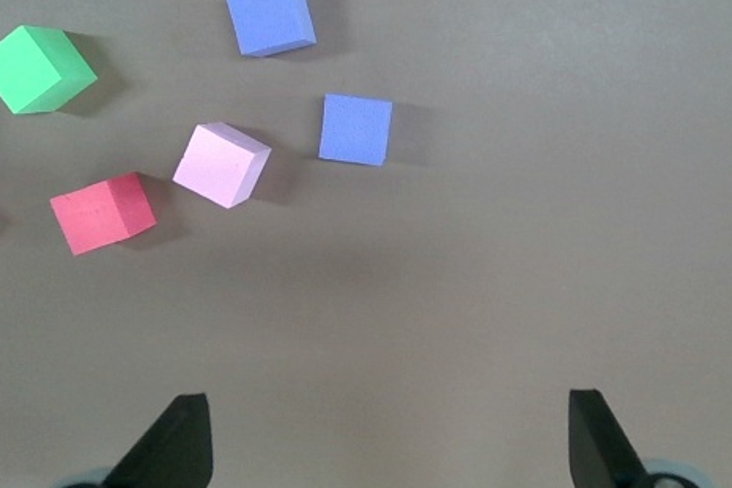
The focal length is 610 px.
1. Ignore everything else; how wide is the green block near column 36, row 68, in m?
Roughly 0.083 m
